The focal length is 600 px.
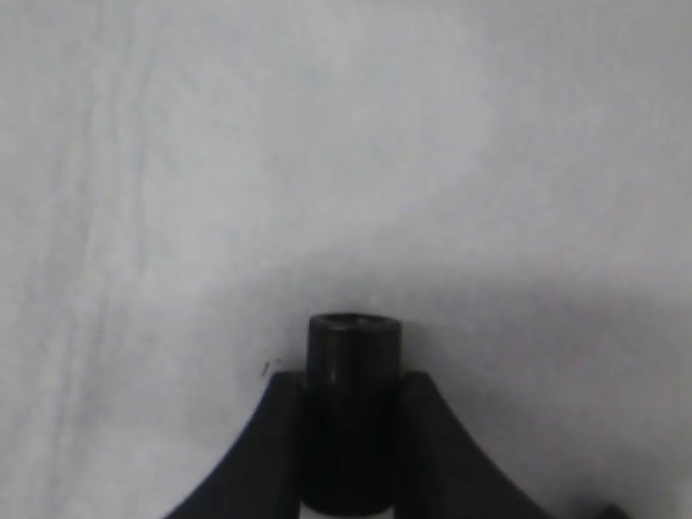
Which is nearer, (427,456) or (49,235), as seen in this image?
(427,456)

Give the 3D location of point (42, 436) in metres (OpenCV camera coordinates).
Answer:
(-0.062, 0.036, 0.123)

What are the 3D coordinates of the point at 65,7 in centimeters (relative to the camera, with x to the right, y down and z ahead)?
(-5.6, -5.0, 11.7)

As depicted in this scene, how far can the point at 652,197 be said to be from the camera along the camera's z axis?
0.420 feet

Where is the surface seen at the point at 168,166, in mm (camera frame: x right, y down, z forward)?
(-37, -19, 121)

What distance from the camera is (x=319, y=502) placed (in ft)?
0.360

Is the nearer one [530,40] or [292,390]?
[292,390]

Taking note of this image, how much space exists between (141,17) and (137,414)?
8.1cm

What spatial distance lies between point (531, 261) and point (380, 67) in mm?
52

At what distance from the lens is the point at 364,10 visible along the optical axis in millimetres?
121

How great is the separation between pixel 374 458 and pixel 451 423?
2.5 cm

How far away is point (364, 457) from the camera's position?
0.357 feet

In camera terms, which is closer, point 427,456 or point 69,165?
point 427,456

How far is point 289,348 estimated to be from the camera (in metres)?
0.126

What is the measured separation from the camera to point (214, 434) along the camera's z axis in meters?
0.126

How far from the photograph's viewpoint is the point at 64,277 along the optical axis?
12.1cm

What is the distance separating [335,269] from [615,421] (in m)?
0.069

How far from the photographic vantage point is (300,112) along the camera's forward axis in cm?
12.2

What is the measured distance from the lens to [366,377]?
108 mm

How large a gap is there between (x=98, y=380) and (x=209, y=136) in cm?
5.5

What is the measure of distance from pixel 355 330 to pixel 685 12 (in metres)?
0.098
